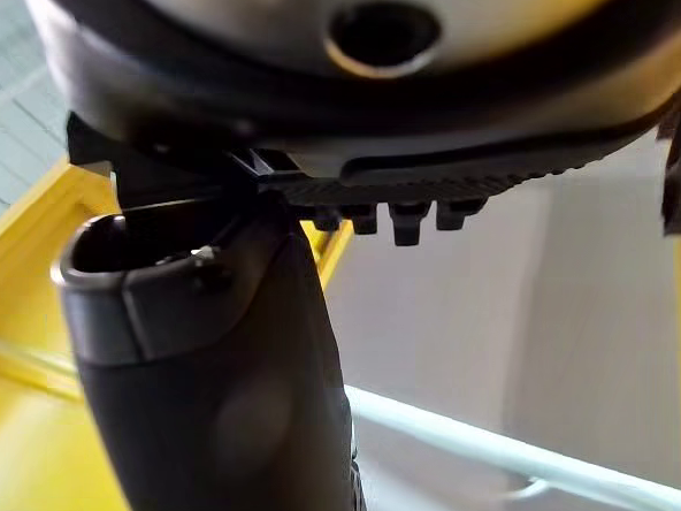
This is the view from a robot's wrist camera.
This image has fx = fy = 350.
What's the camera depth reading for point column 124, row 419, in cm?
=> Looks like 5.4 centimetres.
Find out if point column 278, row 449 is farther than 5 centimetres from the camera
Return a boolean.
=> true
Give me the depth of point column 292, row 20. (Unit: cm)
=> I'd estimate 4.5 centimetres.
